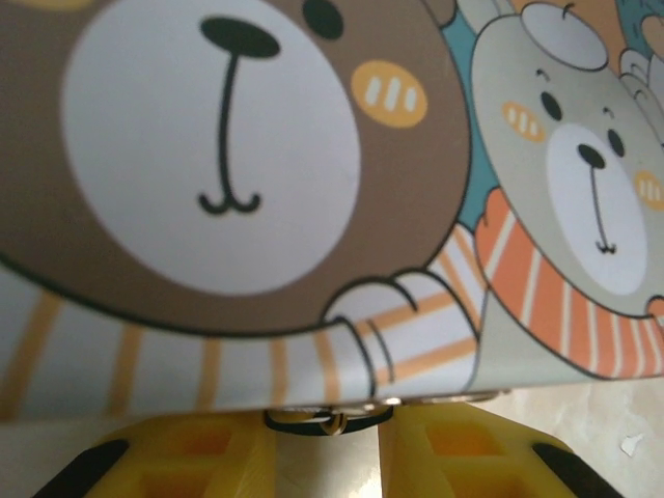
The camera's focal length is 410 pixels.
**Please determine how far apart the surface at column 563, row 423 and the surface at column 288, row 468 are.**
10.1 centimetres

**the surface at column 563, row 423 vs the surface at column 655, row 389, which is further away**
The surface at column 655, row 389

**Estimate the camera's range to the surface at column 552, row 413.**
13.8 centimetres

